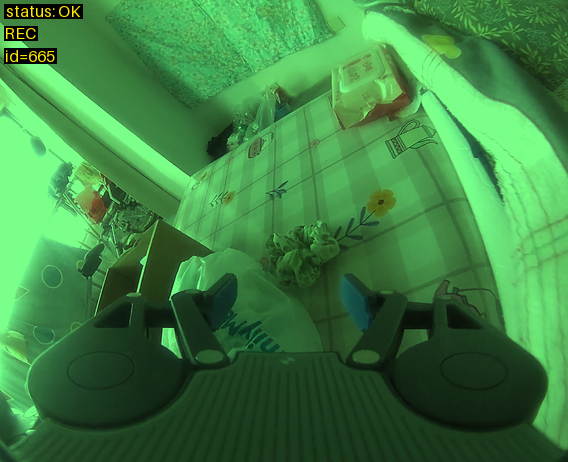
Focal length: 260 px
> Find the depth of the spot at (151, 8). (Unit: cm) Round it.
Estimated at 122 centimeters.
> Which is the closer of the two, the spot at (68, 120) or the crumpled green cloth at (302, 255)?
The crumpled green cloth at (302, 255) is nearer.
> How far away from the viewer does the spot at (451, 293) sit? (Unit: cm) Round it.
Its depth is about 19 centimeters.
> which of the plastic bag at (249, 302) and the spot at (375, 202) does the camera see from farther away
The spot at (375, 202), by depth.
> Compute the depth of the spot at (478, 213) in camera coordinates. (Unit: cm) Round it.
Close to 20 centimeters.
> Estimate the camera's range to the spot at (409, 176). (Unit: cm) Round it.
About 28 centimeters from the camera.
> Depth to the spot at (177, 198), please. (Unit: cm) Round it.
Roughly 188 centimeters.
